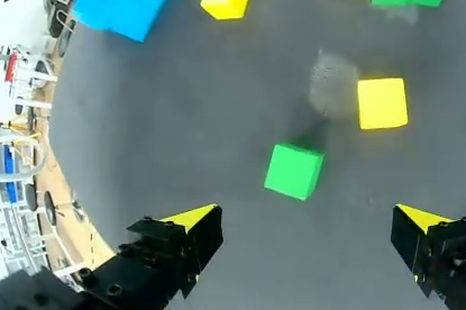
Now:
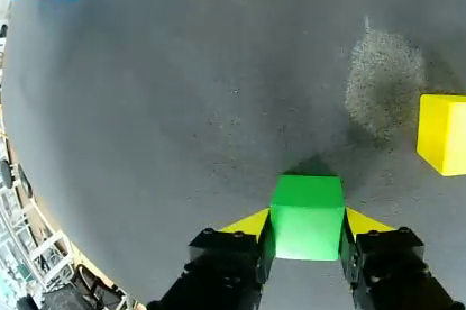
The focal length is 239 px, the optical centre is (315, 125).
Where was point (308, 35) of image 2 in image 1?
[287, 64]
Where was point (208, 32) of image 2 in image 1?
[232, 65]
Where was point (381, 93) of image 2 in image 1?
[331, 92]
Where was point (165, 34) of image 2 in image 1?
[207, 67]
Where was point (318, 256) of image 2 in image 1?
[286, 192]
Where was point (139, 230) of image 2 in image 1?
[168, 208]
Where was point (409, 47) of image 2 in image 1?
[348, 62]
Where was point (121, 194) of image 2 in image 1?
[161, 177]
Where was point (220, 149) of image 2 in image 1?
[236, 135]
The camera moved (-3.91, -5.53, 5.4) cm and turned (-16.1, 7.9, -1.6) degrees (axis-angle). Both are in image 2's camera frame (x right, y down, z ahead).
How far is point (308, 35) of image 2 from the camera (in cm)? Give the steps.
Match in image 1: (287, 64)
Lens distortion: too large to triangulate
Depth by eye ≈ 9.8 cm
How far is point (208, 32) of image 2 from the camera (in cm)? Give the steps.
Match in image 1: (232, 65)
Lens distortion: too large to triangulate
Depth by eye ≈ 9.8 cm
